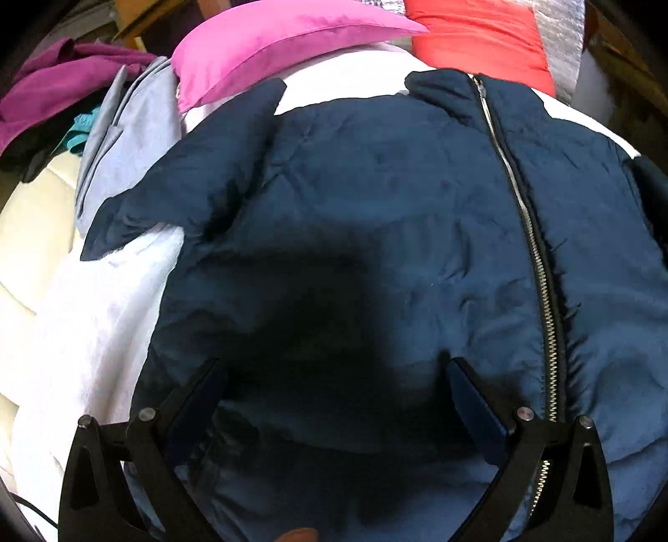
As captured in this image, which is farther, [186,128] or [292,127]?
[186,128]

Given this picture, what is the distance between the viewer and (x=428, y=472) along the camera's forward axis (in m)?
0.080

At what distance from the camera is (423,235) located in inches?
5.36

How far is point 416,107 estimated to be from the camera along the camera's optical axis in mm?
201

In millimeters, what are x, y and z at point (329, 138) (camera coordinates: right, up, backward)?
(-3, 126, -193)

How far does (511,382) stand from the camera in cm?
8.9

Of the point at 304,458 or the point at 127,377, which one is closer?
the point at 304,458

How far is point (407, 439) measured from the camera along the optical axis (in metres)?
0.091

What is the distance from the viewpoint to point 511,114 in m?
0.164

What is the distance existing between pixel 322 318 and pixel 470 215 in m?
0.110

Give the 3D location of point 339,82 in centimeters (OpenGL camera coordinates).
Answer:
(0.9, 30.9, -30.0)

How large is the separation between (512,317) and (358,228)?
9.7cm

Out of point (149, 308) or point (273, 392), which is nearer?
point (273, 392)

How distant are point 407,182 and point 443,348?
11.1cm

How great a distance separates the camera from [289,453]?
3.67 inches

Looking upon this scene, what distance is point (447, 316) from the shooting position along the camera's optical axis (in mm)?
110

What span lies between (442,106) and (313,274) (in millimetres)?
223
